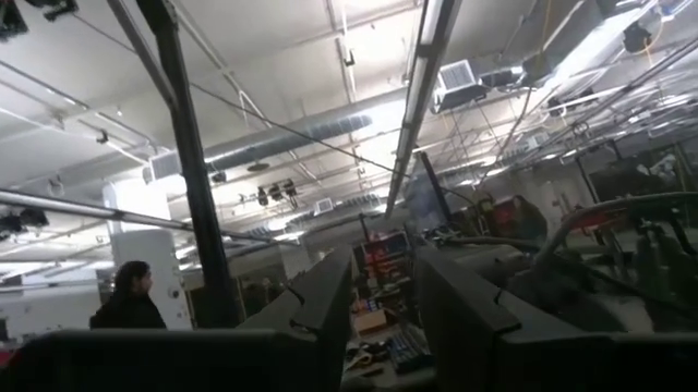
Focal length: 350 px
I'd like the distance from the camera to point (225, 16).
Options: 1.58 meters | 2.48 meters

2.48 meters

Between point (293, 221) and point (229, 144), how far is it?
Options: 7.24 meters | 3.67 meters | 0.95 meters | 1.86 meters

1.86 meters

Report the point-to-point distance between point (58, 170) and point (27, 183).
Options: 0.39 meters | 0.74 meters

0.39 meters

